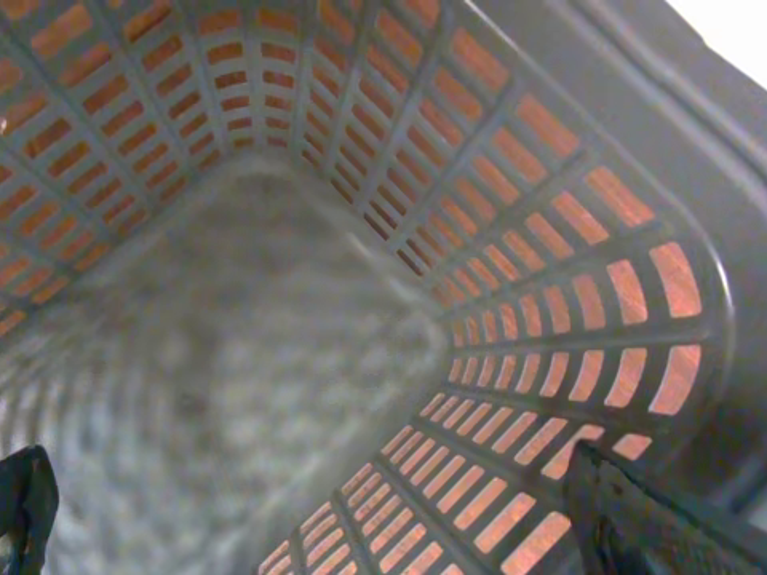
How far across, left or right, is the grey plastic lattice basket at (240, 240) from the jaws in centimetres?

5.7 to the left

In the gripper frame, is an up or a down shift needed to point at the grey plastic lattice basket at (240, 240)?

down

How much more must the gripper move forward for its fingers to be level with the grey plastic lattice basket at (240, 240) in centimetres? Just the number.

29.9

